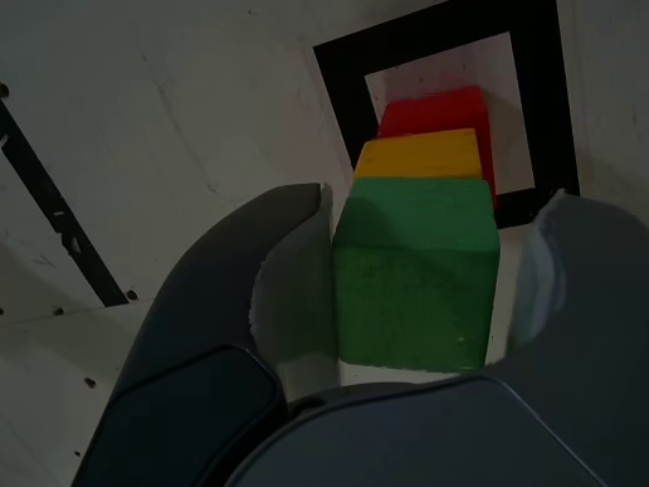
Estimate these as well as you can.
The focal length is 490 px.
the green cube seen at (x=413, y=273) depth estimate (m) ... 0.11
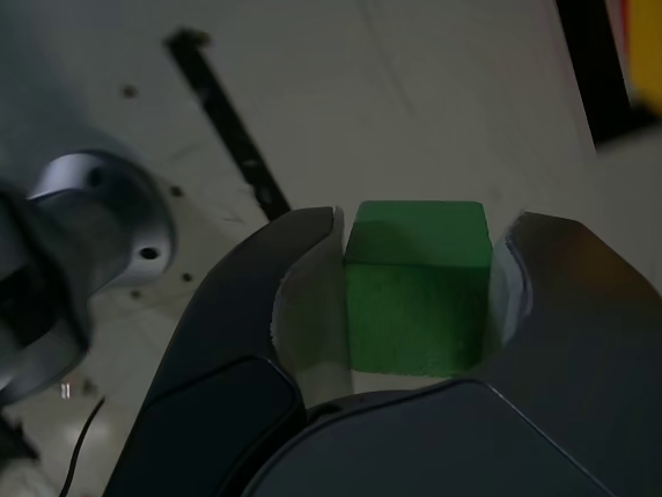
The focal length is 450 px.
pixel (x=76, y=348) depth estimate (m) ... 0.27
